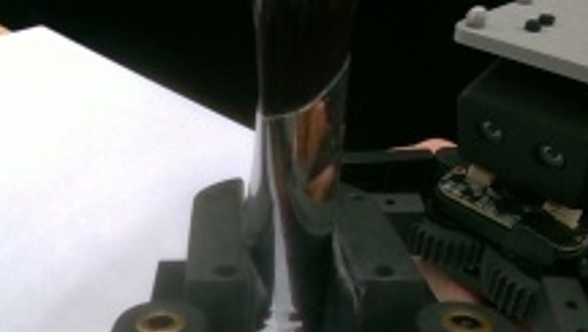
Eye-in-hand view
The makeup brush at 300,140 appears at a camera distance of 7.8 cm.
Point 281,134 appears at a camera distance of 7.8 cm.
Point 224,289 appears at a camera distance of 7.6 cm.
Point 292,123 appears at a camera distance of 7.7 cm.
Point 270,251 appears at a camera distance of 8.6 cm.
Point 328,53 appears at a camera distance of 7.3 cm.
